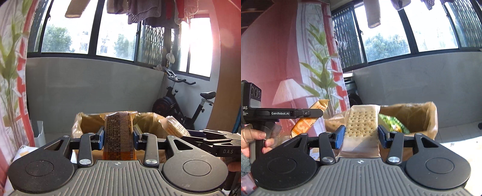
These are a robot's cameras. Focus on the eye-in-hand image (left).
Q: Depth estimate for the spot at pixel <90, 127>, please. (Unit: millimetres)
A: 376 mm
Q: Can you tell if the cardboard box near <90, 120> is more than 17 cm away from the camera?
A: yes
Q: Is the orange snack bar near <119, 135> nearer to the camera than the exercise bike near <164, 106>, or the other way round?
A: the orange snack bar
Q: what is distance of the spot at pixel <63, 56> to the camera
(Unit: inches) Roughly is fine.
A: 48 in
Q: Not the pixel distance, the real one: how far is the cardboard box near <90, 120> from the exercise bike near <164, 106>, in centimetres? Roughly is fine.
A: 157 cm
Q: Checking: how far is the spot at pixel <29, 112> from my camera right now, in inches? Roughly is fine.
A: 43 in
